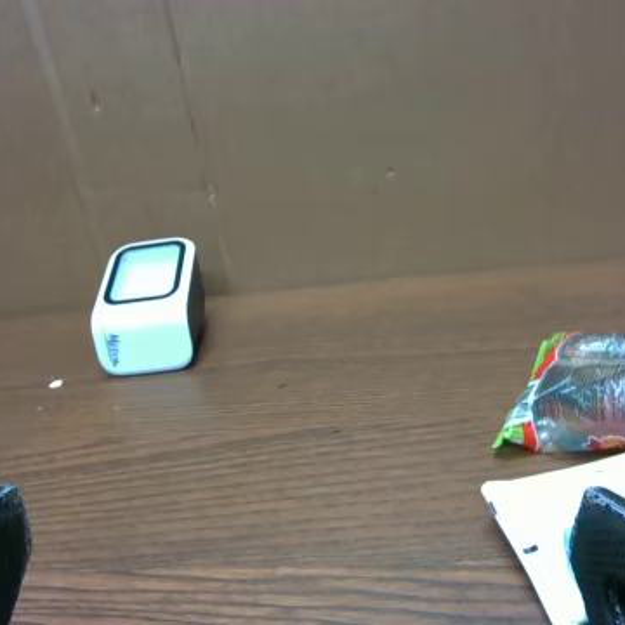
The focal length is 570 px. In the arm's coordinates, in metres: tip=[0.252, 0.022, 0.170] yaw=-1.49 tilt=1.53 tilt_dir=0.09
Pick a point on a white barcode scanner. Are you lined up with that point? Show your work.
White barcode scanner: at (150, 306)
Spot straight below the gripper: below the image
Error right in the image: about -0.155 m
Error up in the image: about 0.380 m
Image right, in the arm's axes = (cos(yaw), sin(yaw)) = (cos(-1.49), sin(-1.49)) = (0.081, -0.997)
Image up, in the arm's axes = (-sin(yaw), cos(yaw)) = (0.997, 0.081)
Move = error right * image right + error up * image up = -0.155 * (0.081, -0.997) + 0.380 * (0.997, 0.081) = (0.366, 0.185) m
Target = tip + move = (0.252, 0.022) + (0.366, 0.185) = (0.618, 0.207) m
Distance to move = sqrt(0.366^2 + 0.185^2) = 0.410 m
Lined up (within 0.02 m)? 0.410 >= 0.02, so no
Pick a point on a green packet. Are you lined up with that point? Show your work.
Green packet: at (624, 389)
Spot straight below the gripper: below the image
Error right in the image: about 0.167 m
Error up in the image: about 0.197 m
Image right, in the arm's axes = (cos(yaw), sin(yaw)) = (cos(-1.49), sin(-1.49)) = (0.081, -0.997)
Image up, in the arm's axes = (-sin(yaw), cos(yaw)) = (0.997, 0.081)
Move = error right * image right + error up * image up = 0.167 * (0.081, -0.997) + 0.197 * (0.997, 0.081) = (0.210, -0.151) m
Target = tip + move = (0.252, 0.022) + (0.210, -0.151) = (0.462, -0.129) m
Distance to move = sqrt(0.210^2 + (-0.151)^2) = 0.259 m
Lined up (within 0.02 m)? 0.259 >= 0.02, so no
